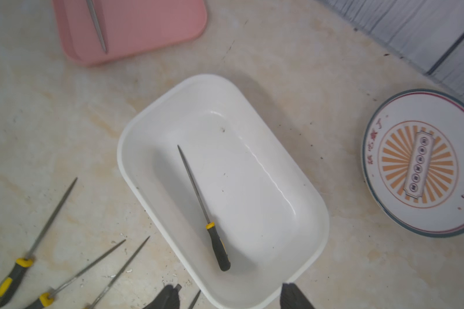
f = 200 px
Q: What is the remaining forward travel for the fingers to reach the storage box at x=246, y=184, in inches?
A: 7.0
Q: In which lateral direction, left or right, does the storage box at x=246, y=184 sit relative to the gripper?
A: right
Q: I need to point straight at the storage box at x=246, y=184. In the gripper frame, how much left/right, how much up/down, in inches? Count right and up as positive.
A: 0.7, -2.0
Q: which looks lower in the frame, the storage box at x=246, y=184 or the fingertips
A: the fingertips
